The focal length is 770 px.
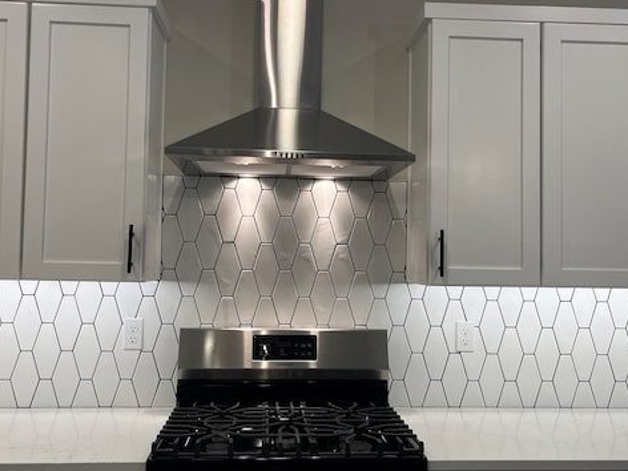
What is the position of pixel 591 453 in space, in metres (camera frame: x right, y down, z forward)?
(0.82, 0.64, 2.27)

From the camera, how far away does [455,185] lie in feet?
8.63

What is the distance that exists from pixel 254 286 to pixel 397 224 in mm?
597

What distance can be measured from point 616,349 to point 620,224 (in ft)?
1.96

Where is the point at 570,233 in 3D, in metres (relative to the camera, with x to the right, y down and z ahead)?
(0.88, -0.01, 2.64)

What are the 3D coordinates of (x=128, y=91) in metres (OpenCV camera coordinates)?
(-0.62, -0.48, 2.56)

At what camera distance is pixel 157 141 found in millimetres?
2833

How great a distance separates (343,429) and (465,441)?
0.38m

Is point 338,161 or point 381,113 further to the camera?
point 381,113

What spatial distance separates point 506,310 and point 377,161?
89cm

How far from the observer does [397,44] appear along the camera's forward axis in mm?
2991

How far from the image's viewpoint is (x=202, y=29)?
295 cm

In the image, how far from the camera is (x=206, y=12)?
116 inches

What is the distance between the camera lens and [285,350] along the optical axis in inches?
111

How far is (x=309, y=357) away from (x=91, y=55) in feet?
4.27

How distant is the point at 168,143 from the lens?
293 cm

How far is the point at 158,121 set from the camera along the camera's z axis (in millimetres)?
2846

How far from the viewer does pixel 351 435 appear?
2321 mm

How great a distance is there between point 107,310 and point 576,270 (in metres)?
1.70

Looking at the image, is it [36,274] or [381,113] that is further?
[381,113]
